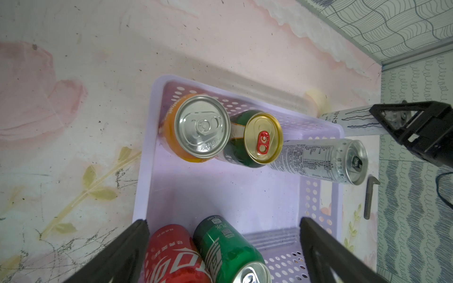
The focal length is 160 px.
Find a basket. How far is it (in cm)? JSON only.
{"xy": [263, 198], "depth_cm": 31.6}
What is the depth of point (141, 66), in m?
0.23
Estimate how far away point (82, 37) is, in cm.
20.2
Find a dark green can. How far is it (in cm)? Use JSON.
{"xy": [252, 148], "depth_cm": 17.2}
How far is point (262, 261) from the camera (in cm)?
17.4
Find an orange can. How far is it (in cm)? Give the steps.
Location: (194, 128)
Edge pixels: (180, 157), (213, 98)
Size in pixels = √((213 - 180)² + (157 - 98)²) = 68 px
Real size ≈ 6.1 cm
Distance = focal length · real size / size in pixels = 160 · 6.1 / 68 = 14.4 cm
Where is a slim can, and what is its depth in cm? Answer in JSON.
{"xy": [334, 160], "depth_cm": 20.2}
